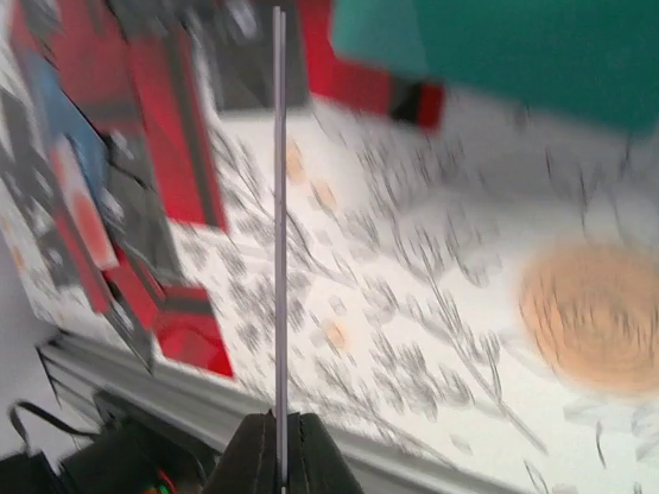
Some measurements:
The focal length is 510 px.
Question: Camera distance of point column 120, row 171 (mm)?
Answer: 273 mm, roughly.

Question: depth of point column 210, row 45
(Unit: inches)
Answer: Roughly 7.4 in from the viewpoint.

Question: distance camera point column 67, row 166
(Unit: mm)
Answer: Somewhere near 323 mm.

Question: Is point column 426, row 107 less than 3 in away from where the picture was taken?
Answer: no

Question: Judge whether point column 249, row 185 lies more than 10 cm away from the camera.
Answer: yes

